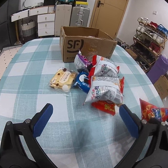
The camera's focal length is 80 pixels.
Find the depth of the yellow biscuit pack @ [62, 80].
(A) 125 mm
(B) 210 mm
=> B
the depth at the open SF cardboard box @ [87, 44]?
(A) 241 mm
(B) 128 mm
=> A
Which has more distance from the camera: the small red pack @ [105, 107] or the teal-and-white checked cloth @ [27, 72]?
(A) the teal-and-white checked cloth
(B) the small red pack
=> A
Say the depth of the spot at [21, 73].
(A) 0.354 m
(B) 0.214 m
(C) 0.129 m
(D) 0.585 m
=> B
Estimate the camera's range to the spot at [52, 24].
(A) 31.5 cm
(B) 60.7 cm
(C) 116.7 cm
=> C
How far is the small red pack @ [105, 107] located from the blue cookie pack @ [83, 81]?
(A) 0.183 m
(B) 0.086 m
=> B
